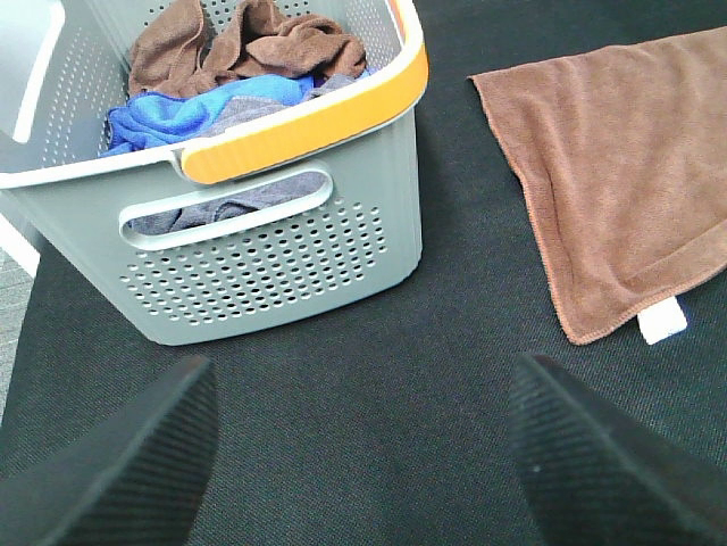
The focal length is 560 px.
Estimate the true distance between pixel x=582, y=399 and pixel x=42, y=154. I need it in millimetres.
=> 397mm
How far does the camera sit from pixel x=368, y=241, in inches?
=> 14.9in
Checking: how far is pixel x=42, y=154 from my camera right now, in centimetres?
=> 38.7cm
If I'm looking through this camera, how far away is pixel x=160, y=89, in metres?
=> 0.562m
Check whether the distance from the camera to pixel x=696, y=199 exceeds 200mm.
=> Yes
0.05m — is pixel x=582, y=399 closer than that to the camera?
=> No
